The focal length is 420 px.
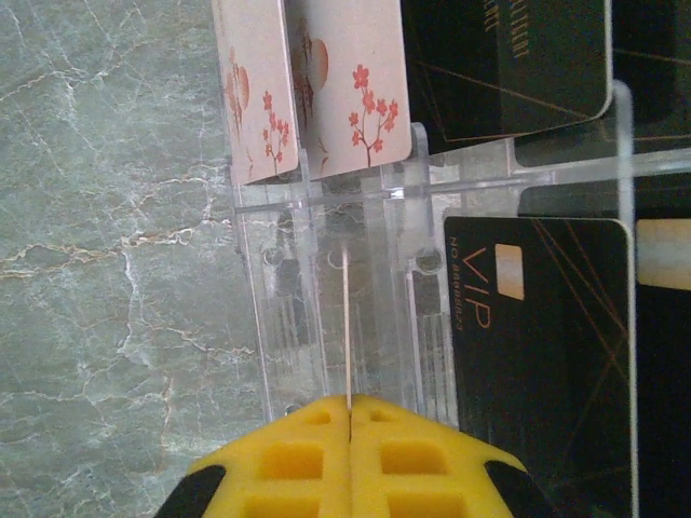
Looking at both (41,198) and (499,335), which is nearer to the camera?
(499,335)

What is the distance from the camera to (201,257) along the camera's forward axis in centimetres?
15.8

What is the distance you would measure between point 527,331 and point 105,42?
0.538ft

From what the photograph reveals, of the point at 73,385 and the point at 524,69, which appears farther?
the point at 73,385

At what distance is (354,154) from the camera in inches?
3.96

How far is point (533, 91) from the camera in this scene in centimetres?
6.9

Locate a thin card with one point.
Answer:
(347, 324)

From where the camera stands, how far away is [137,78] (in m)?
0.15

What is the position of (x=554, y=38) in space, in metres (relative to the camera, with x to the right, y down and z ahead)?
(0.032, -0.034, 0.064)

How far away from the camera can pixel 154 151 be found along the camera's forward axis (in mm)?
152

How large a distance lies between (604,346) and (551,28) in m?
0.05

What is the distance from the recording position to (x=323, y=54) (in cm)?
10.5

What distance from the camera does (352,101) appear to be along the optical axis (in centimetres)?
9.7

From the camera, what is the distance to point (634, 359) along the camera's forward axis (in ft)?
0.21

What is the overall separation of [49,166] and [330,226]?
105 mm

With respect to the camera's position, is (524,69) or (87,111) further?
(87,111)

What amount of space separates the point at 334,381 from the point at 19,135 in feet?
0.48

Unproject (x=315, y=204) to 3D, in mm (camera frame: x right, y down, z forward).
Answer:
(-12, -18, 150)
